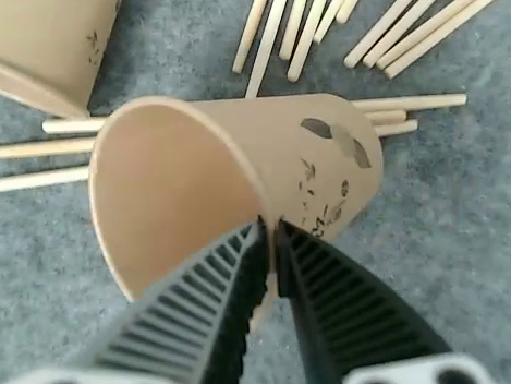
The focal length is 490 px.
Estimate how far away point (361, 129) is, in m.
0.19
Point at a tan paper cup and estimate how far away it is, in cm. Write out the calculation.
Position in the image: (183, 172)
Edges: (91, 212), (372, 127)
Size in the image = √((372 - 91)² + (212 - 127)²) = 294 px
Physical size ≈ 10.4 cm
Distance = focal length × physical size / size in the image = 490 × 10.4 / 294 = 17.3 cm
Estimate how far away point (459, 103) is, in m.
0.22
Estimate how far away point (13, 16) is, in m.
0.17
